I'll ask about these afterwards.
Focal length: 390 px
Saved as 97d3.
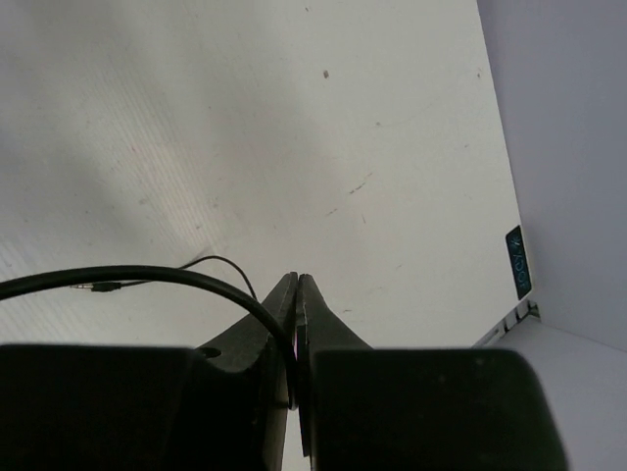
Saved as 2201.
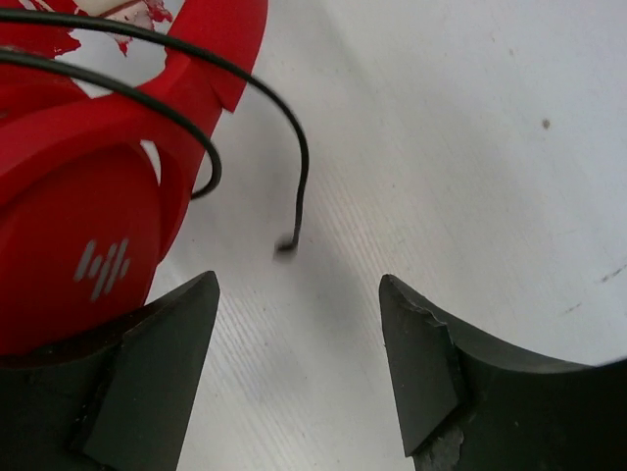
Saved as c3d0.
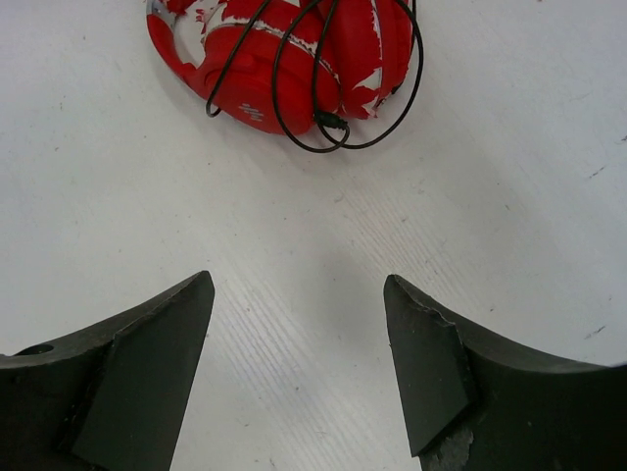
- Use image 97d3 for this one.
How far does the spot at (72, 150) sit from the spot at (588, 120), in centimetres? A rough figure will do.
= 48
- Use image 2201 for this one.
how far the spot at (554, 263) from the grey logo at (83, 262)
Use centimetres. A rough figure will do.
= 27
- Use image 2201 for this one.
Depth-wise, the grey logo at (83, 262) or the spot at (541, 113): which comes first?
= grey logo at (83, 262)
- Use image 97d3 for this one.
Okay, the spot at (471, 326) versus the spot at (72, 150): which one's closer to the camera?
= spot at (72, 150)
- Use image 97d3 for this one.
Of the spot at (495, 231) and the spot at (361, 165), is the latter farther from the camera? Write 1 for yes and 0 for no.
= 0
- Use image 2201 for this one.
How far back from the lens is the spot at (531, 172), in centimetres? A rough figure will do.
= 26
